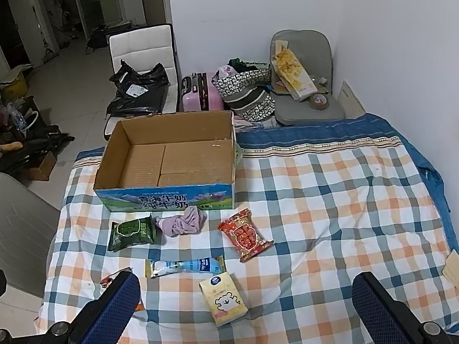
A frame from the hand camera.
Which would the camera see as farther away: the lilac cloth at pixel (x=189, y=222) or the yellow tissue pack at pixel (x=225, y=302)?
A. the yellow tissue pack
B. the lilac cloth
B
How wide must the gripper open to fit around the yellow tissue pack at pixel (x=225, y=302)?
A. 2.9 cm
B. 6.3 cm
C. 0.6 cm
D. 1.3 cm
B
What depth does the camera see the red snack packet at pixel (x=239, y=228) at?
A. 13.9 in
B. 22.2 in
B
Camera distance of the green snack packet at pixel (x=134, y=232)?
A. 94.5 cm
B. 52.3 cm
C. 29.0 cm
B
